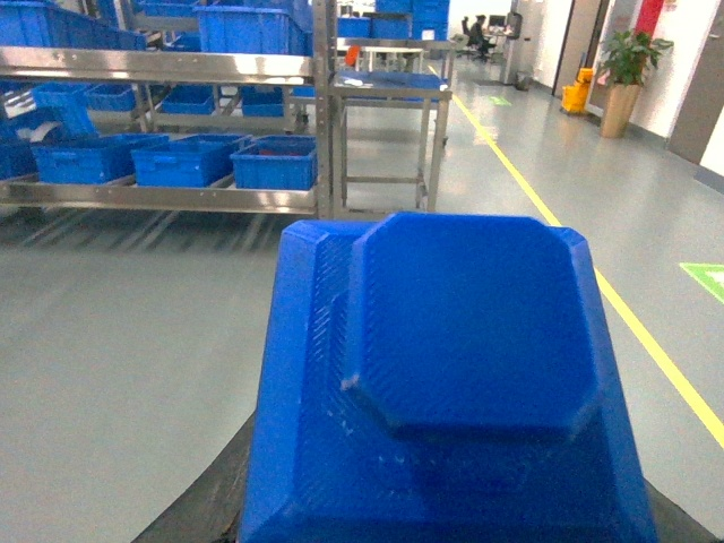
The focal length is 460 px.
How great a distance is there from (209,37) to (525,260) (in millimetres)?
2001

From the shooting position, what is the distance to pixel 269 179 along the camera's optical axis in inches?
80.00

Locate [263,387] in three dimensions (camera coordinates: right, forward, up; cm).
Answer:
(-1.5, 6.5, -1.5)

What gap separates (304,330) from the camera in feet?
0.216

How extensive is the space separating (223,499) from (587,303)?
0.058 metres

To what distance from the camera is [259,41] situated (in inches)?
68.00

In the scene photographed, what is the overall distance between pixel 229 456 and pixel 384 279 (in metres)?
0.040

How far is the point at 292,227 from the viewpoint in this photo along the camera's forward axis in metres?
0.070

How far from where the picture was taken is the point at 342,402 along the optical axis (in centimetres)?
6.4

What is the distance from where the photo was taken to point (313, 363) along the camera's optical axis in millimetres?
65

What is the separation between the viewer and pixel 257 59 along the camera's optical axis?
174.0 centimetres

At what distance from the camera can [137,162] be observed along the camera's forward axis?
6.682 ft

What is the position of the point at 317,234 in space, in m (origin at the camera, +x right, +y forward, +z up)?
(-0.008, 0.069, 0.007)

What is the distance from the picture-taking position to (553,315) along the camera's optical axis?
6.0 cm

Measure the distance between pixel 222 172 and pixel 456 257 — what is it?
7.879 ft

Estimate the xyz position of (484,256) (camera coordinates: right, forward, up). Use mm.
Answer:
(15, 62, 4)

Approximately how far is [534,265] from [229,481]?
0.054 metres
